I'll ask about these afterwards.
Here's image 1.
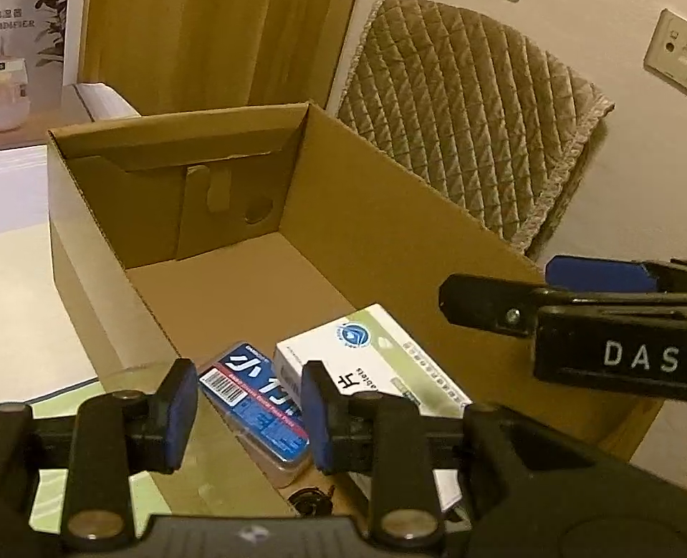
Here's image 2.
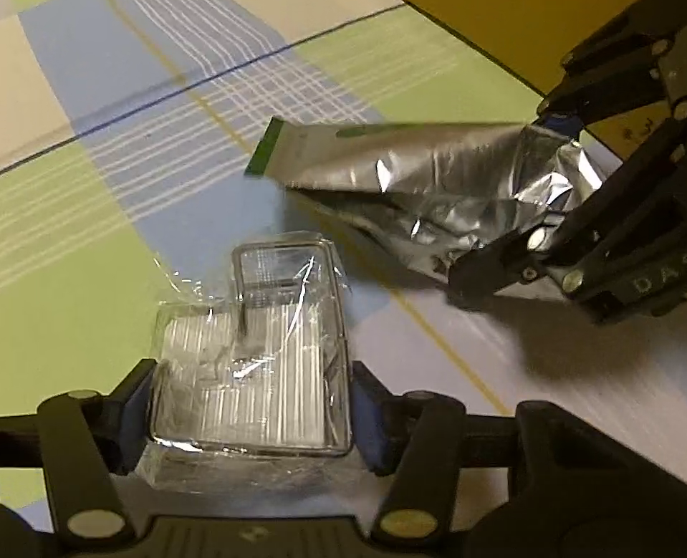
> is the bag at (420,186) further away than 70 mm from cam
Yep.
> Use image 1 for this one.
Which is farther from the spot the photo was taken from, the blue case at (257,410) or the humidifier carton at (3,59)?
The humidifier carton.
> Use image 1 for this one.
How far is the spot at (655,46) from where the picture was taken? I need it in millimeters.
575 mm.
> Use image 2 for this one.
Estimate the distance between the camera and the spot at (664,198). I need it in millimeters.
118 mm.
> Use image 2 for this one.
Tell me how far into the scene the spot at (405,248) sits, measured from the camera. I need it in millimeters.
193 mm.
